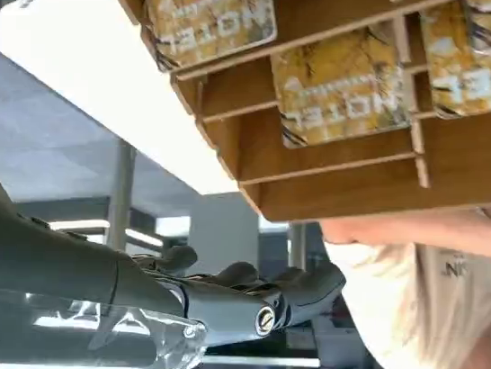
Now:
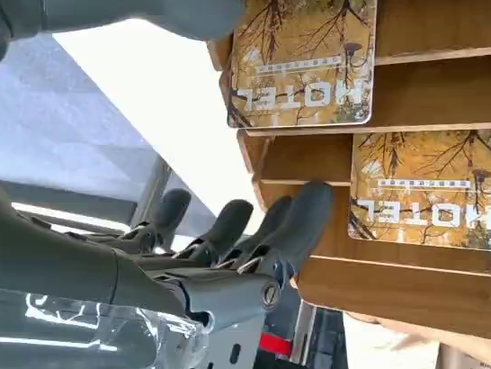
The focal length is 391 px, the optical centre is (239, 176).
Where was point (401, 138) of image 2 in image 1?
[310, 51]
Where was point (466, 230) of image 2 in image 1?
[376, 116]
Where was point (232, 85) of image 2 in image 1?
[154, 34]
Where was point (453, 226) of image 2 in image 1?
[366, 115]
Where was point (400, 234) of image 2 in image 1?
[325, 133]
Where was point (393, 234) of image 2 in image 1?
[320, 135]
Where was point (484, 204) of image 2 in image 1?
[386, 90]
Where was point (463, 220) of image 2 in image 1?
[372, 108]
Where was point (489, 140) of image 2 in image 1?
[380, 35]
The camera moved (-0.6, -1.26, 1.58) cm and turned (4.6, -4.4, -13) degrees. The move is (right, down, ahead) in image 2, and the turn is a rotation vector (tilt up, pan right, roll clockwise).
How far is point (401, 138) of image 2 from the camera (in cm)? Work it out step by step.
In image 1: (310, 51)
Lens distortion: small
Without the rotation = (310, 51) rotated by (-4.6, 4.4, 13) degrees = (362, 105)
Parallax in x = 362 - 401 = -39 px
Pixels from centre = 362 - 239 = 123 px
Depth = (focal length × move right - pixels from centre × move ahead) / parallax = (391 × (-0.6) - 123 × 1.58) / (-39) = (-234.6 - 194.34) / (-39) = -428.94 / (-39) = 11.0 cm
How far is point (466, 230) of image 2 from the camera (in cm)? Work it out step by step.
In image 1: (376, 116)
Lens distortion: small
Without the rotation = (376, 116) rotated by (-4.6, 4.4, 13) degrees = (416, 183)
Parallax in x = 416 - 466 = -50 px
Pixels from centre = 416 - 239 = 177 px
Depth = (focal length × move right - pixels from centre × move ahead) / parallax = (391 × (-0.6) - 177 × 1.58) / (-50) = (-234.6 - 279.66) / (-50) = -514.26 / (-50) = 10.3 cm
